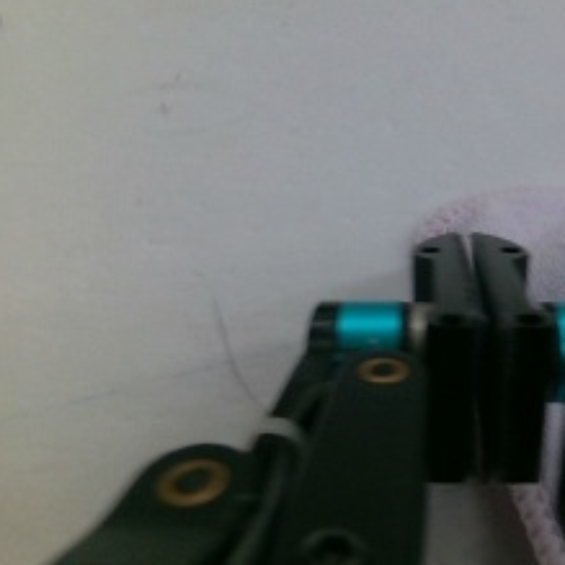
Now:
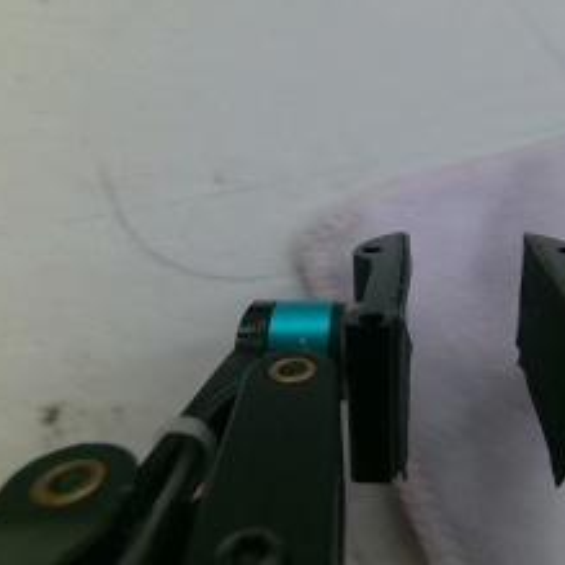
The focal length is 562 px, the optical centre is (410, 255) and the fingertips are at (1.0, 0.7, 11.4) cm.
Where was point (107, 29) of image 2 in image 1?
[223, 137]
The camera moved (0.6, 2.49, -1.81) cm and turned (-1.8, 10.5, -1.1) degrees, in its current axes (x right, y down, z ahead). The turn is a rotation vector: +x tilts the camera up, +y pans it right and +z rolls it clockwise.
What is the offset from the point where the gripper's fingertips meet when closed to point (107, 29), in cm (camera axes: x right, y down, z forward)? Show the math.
In image 1: (223, 137)
Lens distortion: small
With the camera's turn undone = (223, 137) rotated by (1.8, -10.5, 1.1) degrees = (100, 103)
Parallax in y = 103 − 29 = 74 px
Pixels from centre = 103 − 255 = -152 px
Depth = (focal length × move down − pixels from centre × move ahead) / parallax = (562 × 2.49 − (-152) × (-1.81)) / 74 = (1399.38 − 275.12) / 74 = 1124.26 / 74 = 15.2 cm
Right of the camera = (x − centre x) × depth / focal length = (107 − 410) × 15.2 / 562 = -8.2 cm
Down from the camera = (y − centre y) × depth / focal length = (29 − 255) × 15.2 / 562 = -6.1 cm
Offset = (right, down, depth) − fingertips = (-8.2, -6.1, 15.2) − (1.0, 0.7, 11.4) = (-9.2, -6.8, 3.8) cm
Would closing now pinch that exact spot? no
